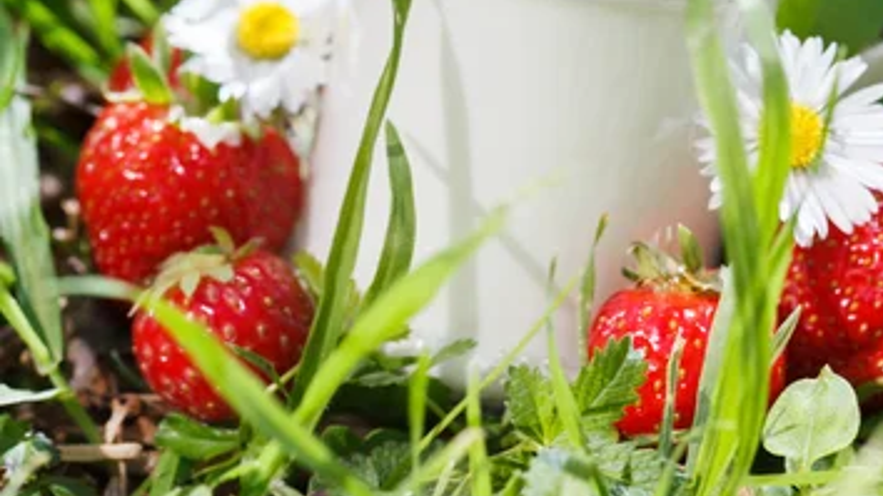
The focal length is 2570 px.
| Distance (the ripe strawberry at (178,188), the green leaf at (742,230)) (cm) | 10.4 |
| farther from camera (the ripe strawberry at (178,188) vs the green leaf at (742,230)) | ripe strawberry |
